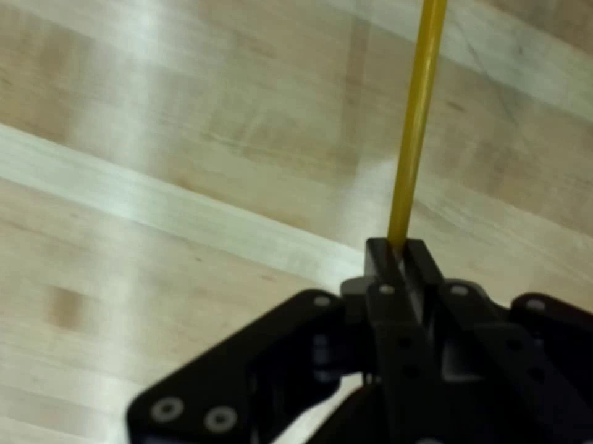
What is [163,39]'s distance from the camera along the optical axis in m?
0.205

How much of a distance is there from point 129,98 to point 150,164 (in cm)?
3.2

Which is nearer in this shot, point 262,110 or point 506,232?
point 262,110

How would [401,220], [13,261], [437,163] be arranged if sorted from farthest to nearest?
[13,261] > [437,163] > [401,220]

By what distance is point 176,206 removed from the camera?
0.770ft

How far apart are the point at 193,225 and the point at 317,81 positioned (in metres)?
0.096

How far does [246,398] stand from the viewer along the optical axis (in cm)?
8.8

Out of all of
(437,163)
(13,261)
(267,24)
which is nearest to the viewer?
(267,24)

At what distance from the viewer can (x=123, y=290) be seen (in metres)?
0.254

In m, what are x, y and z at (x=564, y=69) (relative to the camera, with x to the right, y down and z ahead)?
(0.126, -0.072, 0.207)

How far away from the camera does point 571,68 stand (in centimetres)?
20.7

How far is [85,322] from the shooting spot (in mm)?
262

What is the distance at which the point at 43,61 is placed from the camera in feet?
0.684

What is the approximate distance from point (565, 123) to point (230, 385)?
8.22 inches

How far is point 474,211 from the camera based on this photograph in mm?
235

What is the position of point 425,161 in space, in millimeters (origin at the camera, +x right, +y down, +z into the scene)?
(65, -31, 224)

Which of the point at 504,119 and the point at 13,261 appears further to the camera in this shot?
the point at 13,261

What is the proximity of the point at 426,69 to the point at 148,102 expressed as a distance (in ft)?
0.427

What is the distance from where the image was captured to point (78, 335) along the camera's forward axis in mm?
265

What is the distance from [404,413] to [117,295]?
8.50 inches

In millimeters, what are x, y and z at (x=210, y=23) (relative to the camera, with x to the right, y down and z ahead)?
(-38, -88, 202)

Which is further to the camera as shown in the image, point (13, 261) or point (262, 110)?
point (13, 261)

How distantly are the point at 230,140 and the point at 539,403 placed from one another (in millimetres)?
178
